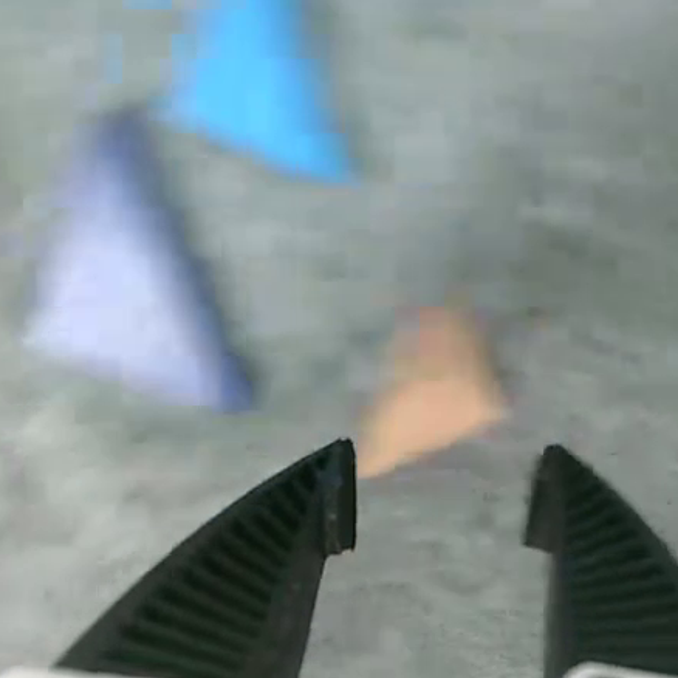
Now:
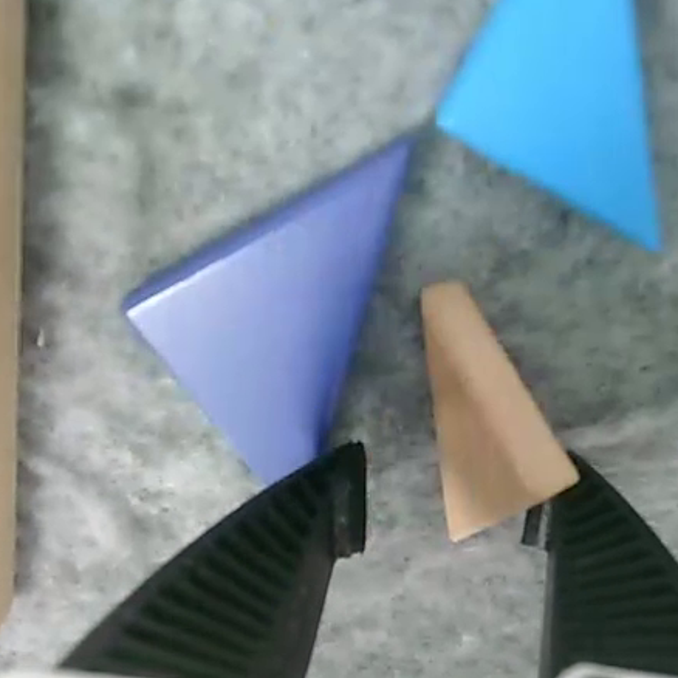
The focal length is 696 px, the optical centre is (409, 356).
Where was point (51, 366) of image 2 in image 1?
out of view
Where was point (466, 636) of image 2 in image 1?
hidden
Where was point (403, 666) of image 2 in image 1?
hidden
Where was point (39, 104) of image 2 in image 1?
out of view
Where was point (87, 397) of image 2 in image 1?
out of view
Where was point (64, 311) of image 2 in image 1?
out of view
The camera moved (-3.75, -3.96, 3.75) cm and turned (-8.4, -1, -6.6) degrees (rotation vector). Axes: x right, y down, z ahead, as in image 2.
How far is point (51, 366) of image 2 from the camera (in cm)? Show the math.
Same point in image 1: out of view, so can't triangulate
Depth ≈ 11.5 cm
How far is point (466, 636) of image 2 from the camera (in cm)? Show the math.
Same point in image 1: hidden, so can't triangulate
Depth ≈ 14.3 cm
